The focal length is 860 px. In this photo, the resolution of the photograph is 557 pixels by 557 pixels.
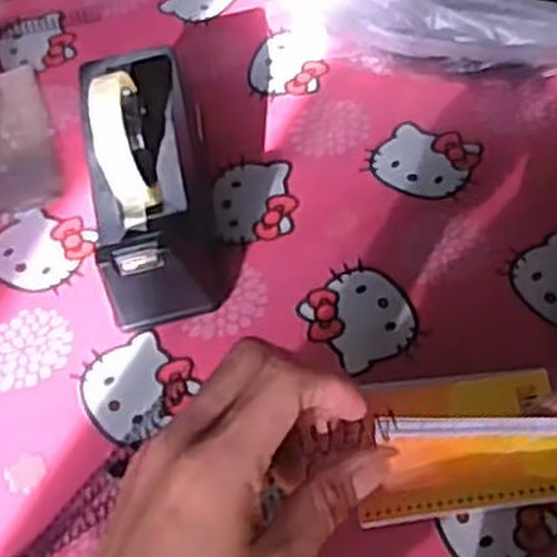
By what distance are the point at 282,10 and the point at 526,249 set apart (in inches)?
13.90

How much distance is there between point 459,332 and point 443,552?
15.0cm

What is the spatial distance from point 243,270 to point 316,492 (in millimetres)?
369

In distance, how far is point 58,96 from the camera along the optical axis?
83.4 centimetres

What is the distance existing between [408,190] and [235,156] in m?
0.158

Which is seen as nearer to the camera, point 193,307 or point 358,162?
point 193,307

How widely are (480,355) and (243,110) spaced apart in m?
0.318

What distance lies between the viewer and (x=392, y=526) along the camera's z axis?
1.884ft

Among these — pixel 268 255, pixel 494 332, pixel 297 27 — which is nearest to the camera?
pixel 494 332

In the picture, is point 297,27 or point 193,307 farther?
point 297,27

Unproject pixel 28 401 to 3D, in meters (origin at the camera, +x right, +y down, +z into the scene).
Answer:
(-0.176, 0.084, 0.686)

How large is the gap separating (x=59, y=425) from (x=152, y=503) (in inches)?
14.28

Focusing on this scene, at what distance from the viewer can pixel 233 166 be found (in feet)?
2.483

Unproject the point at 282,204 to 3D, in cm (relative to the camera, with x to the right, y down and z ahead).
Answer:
(0.3, -6.2, 72.3)

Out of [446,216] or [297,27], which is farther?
[297,27]

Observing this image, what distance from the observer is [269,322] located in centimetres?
67.4

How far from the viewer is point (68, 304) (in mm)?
721

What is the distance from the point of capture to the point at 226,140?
0.772 m

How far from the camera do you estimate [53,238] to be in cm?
75.6

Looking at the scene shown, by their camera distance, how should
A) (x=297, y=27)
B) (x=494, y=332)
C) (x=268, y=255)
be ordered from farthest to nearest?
(x=297, y=27) > (x=268, y=255) > (x=494, y=332)

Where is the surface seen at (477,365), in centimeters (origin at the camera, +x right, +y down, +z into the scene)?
(14.3, 6.2, 62.4)

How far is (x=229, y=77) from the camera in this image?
81.0cm

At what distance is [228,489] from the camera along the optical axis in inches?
12.59
